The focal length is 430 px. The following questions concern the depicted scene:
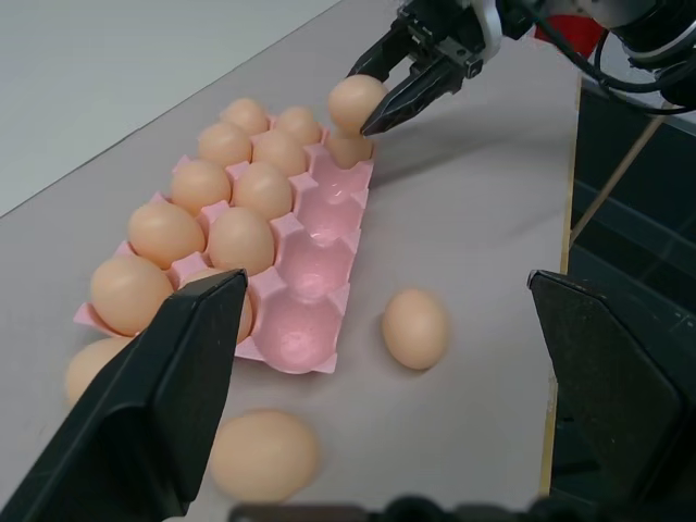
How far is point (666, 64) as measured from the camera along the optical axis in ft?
1.012

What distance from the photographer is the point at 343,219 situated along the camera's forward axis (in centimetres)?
30.2

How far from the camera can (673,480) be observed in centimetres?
6.3

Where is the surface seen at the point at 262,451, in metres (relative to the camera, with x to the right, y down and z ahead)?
(-0.037, 0.081, 0.182)

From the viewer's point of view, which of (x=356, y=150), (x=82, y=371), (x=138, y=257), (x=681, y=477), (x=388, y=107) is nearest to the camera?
(x=681, y=477)

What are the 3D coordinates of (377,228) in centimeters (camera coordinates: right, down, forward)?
(2.3, -2.5, 32.7)

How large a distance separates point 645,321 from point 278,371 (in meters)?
0.197

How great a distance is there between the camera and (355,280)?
29.0 cm

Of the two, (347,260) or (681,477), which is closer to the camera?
(681,477)

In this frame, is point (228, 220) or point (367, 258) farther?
point (367, 258)

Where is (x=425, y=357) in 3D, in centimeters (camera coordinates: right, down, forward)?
(4.4, 5.3, 24.0)

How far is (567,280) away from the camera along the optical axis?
90 millimetres

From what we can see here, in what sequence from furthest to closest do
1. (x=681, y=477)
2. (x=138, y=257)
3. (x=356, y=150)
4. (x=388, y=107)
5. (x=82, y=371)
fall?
(x=356, y=150)
(x=388, y=107)
(x=138, y=257)
(x=82, y=371)
(x=681, y=477)

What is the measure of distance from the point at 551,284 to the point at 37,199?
0.350 m

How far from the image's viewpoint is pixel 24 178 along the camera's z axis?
32.0 cm

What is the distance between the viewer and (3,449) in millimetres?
198

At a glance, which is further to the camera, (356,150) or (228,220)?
(356,150)

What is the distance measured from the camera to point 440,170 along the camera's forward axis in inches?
15.26

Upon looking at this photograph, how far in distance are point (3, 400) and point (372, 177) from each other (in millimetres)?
288

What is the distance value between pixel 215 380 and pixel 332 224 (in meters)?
0.229

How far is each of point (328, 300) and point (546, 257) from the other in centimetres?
18.6

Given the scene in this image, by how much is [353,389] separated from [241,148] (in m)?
0.190

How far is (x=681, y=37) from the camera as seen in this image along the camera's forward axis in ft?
0.962
